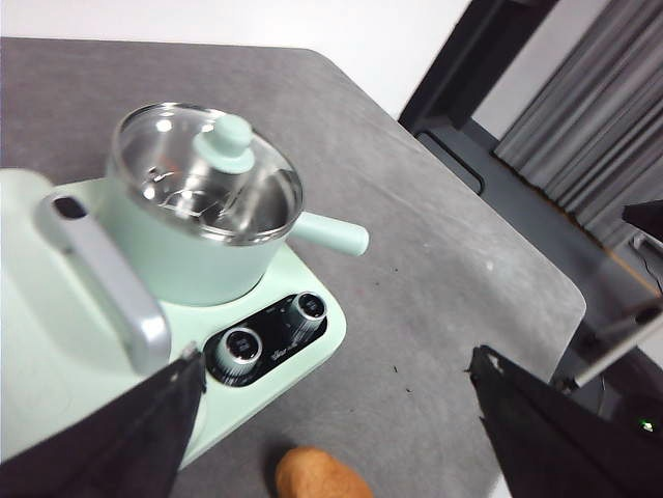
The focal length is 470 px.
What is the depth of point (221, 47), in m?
0.862
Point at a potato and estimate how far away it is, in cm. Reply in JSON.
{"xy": [309, 472], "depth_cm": 37.0}
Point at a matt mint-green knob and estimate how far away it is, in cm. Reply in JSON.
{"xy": [222, 145], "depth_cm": 36.4}
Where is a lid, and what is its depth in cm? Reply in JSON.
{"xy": [194, 163], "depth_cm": 37.3}
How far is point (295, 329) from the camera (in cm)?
42.2
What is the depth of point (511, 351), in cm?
65.5
